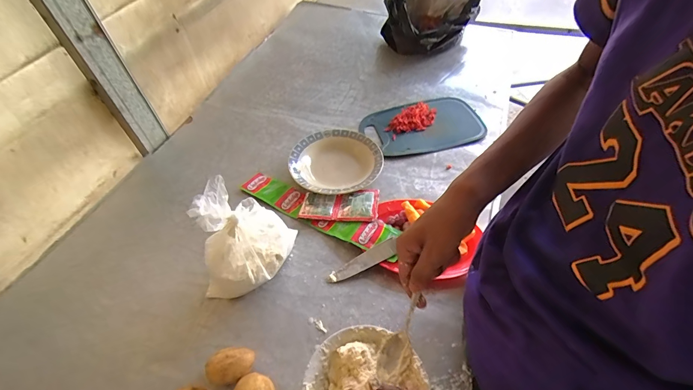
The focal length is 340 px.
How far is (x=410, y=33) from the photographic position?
3.345ft

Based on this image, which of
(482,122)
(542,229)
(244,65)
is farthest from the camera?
(244,65)

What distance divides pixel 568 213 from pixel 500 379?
0.594ft

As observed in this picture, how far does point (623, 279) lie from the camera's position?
24.3 cm

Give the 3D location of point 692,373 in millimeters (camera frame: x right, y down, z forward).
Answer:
(216, 111, 212)

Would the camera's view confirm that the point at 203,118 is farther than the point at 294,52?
No

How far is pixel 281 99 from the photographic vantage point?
954 mm

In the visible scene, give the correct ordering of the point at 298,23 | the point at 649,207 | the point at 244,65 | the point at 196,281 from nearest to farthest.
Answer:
the point at 649,207
the point at 196,281
the point at 244,65
the point at 298,23

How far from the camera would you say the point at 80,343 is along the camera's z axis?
52.3 cm

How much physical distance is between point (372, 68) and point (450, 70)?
0.239m

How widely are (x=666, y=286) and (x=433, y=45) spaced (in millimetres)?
991

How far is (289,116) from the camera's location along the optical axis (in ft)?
2.968

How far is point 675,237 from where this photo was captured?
0.186 m

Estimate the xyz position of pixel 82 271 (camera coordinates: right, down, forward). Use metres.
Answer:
(-0.476, 0.138, 0.613)

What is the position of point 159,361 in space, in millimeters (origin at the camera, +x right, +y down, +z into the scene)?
(-276, 245, 503)

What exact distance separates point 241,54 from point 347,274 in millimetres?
856

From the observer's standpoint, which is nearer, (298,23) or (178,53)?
(178,53)

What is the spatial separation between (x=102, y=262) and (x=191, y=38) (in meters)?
0.610

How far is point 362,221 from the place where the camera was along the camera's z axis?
64.0 cm

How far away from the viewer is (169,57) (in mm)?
849

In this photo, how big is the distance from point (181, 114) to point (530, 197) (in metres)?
0.889

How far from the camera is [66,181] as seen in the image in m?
0.688

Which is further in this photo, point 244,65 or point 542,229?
point 244,65
